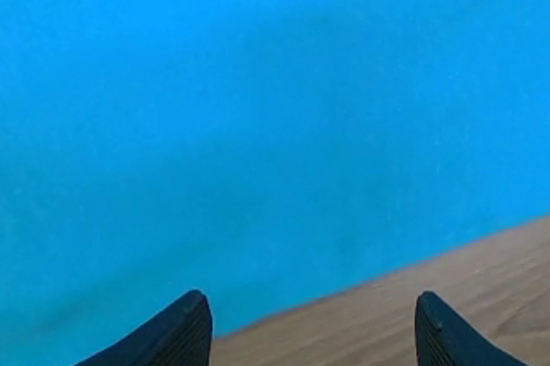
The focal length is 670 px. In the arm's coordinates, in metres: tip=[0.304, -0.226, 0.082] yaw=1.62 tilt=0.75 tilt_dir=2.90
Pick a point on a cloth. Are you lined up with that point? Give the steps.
Cloth: pixel (120, 57)
Spot straight below the gripper: (262, 249)
Gap right in the picture ≈ -0.040 m
Gap up in the picture ≈ 0.059 m
Picture right, in the arm's axes = (cos(yaw), sin(yaw)) = (cos(1.62), sin(1.62)) = (-0.049, 0.999)
Picture up, in the arm's axes = (-sin(yaw), cos(yaw)) = (-0.999, -0.049)
Move = gap right × picture right + gap up × picture up = -0.040 × (-0.049, 0.999) + 0.059 × (-0.999, -0.049) = (-0.057, -0.043) m
Target = tip + move = (0.304, -0.226) + (-0.057, -0.043) = (0.247, -0.269) m
Distance to move = √((-0.057)² + (-0.043)²) = 0.071 m
Lined up (within 0.02 m)? 0.071 ≥ 0.02, so no
